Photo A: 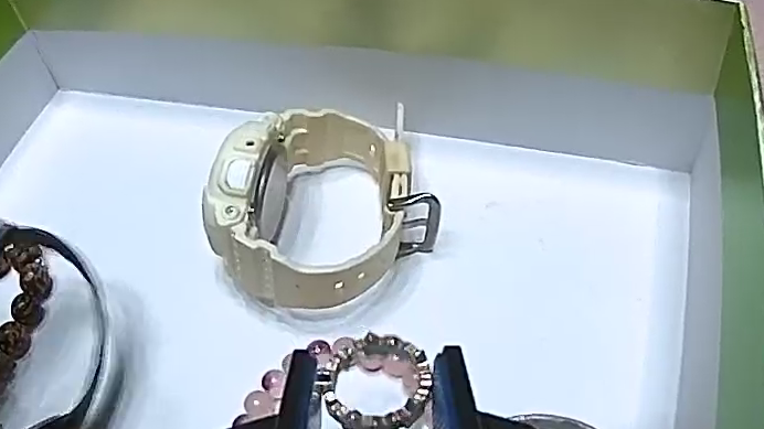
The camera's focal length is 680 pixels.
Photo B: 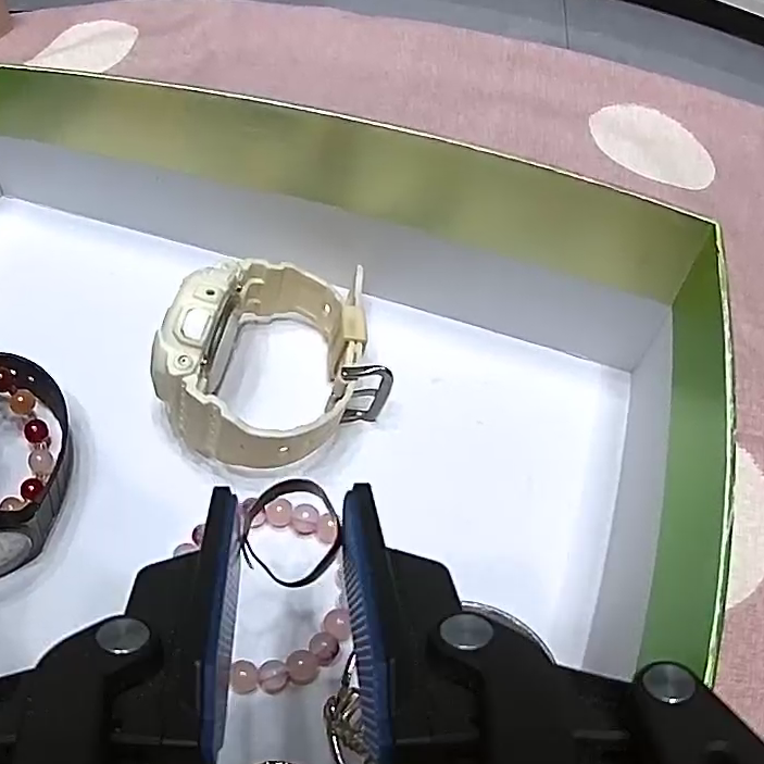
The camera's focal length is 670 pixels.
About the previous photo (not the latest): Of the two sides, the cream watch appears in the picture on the left.
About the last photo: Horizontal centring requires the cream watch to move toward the right.
